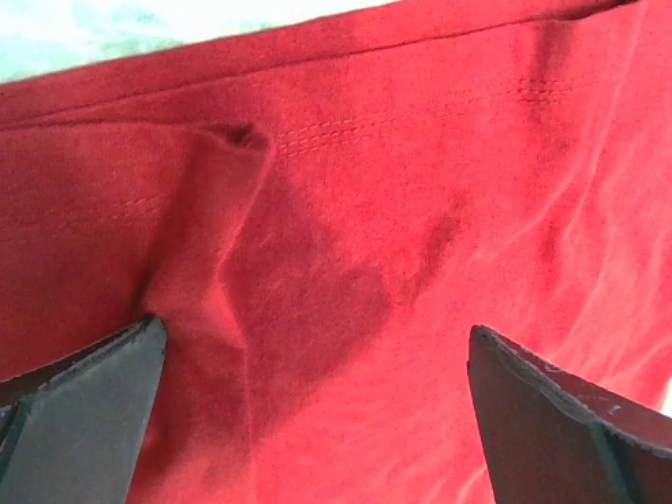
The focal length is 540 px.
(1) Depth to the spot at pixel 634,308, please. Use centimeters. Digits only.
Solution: 26.6
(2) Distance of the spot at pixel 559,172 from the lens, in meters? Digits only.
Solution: 0.187
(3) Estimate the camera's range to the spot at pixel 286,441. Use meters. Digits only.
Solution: 0.190
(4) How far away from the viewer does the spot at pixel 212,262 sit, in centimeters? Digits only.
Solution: 14.5
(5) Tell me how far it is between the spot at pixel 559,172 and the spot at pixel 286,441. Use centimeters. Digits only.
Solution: 13.6
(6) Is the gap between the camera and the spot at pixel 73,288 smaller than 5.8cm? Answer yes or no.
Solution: no
